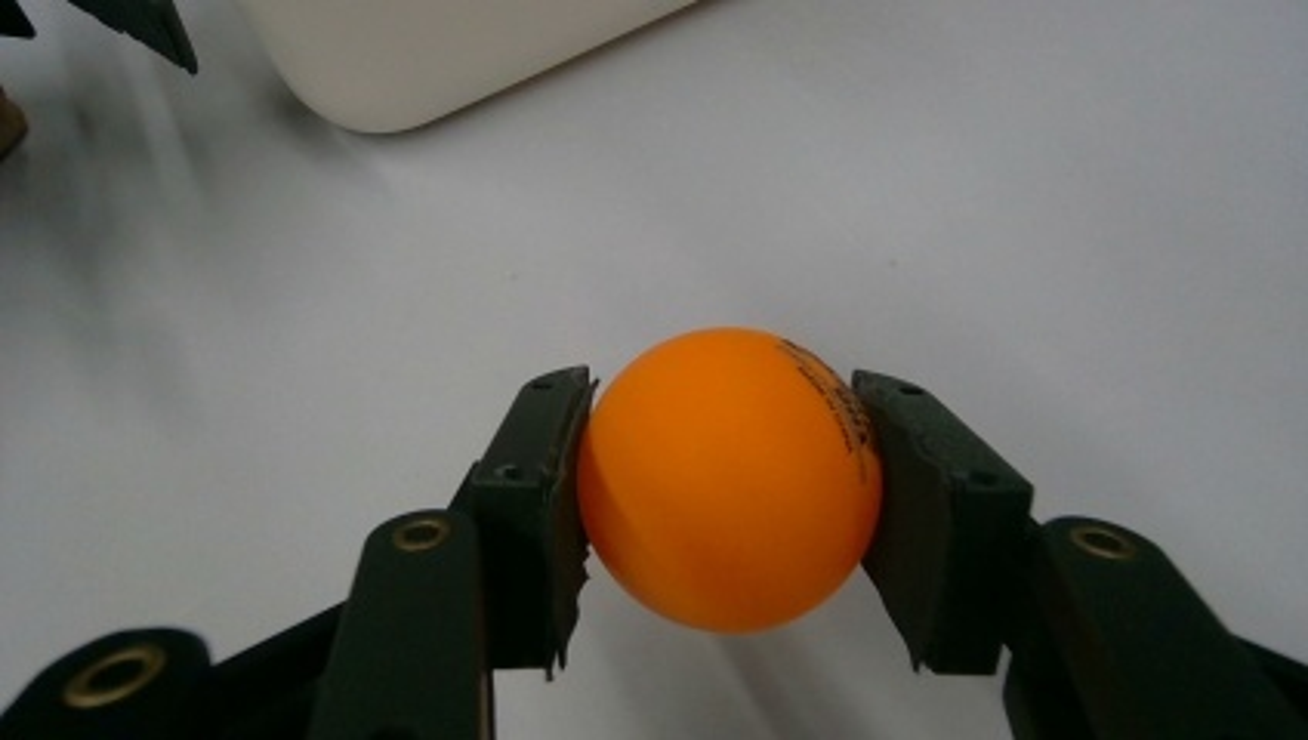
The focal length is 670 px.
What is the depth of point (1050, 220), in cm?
18.6
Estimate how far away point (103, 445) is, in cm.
17.5
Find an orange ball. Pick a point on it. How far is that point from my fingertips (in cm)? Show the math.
Where the fingertips would meet: at (706, 408), depth ~ 11.2 cm
Orange ball: at (729, 470), depth ~ 7.5 cm
Ahead = object depth - fingertip depth = 7.5 - 11.2 = -3.7 cm
Right of the fingertips ~ 0.0 cm
Down from the fingertips ~ 0.5 cm
Straight-line distance = sqrt(ahead**2 + right**2 + down**2) = sqrt((-3.7)**2 + 0.0**2 + 0.5**2) = 3.7 cm
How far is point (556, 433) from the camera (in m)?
0.082
